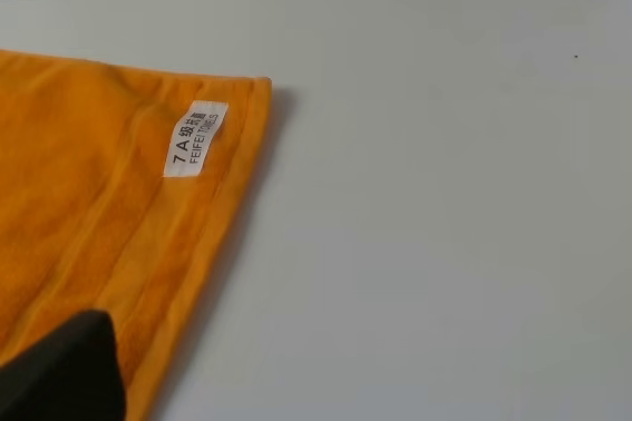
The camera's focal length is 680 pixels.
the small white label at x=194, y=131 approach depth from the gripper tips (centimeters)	37
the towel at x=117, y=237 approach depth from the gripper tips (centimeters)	29
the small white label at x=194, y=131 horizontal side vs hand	left
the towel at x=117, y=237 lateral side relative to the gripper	left
